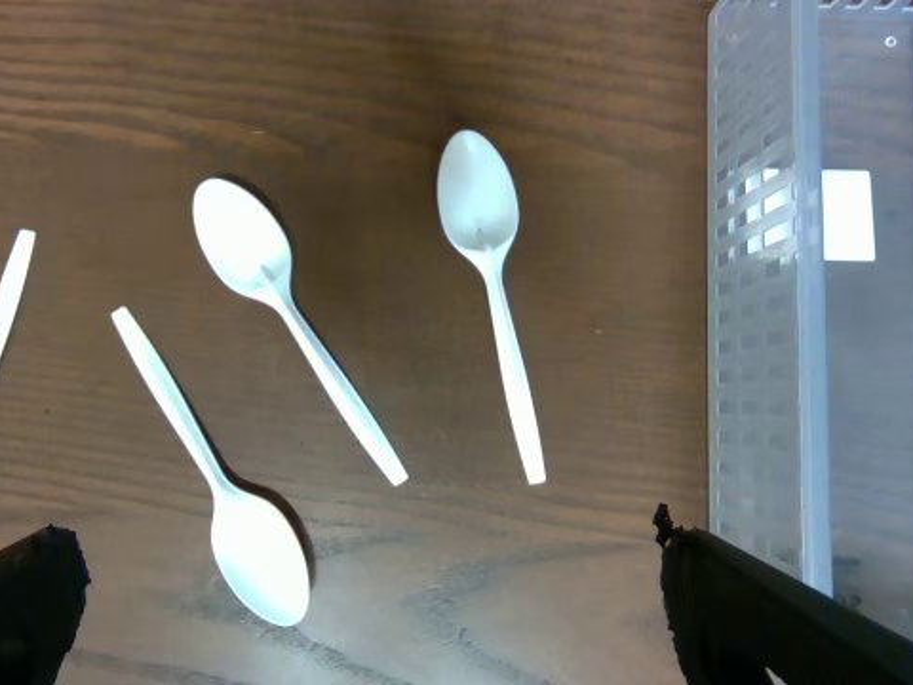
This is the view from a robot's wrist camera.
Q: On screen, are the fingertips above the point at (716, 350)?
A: no
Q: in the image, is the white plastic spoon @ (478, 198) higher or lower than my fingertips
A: higher
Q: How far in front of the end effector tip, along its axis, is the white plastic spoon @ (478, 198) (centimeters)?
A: 22.4
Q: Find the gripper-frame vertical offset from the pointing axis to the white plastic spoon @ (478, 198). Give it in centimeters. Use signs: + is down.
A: -0.5
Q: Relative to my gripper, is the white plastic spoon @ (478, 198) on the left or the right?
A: right
